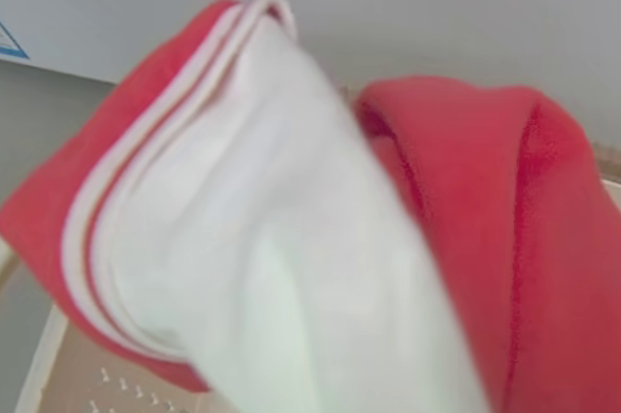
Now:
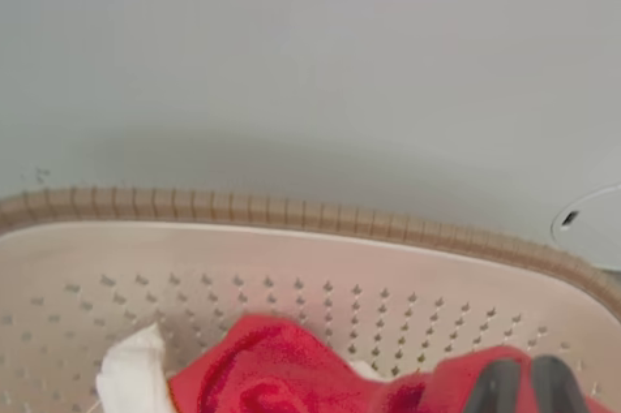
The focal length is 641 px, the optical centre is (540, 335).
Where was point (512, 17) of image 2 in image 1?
out of view
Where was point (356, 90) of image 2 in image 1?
[561, 12]
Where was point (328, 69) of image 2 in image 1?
out of view
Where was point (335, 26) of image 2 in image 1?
out of view
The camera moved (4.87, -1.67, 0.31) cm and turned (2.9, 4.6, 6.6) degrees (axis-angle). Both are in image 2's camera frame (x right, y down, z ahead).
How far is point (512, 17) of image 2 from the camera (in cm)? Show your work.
Match in image 1: out of view, so can't triangulate
Depth by eye ≈ 22.9 cm
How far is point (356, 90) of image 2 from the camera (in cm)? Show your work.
Match in image 1: (561, 12)
Lens distortion: small
With the camera's turn undone = (561, 12) rotated by (-2.9, -4.6, -6.6) degrees = (475, 53)
Shift in x = 475 − 356 = 119 px
Pixels from centre = 475 − 540 = -65 px
Depth = (focal length × move right − pixels from centre × move ahead) / shift = (641 × 4.87 − (-65) × 0.31) / 119 = (3121.67 − (-20.15)) / 119 = 3141.82 / 119 = 26.4 cm
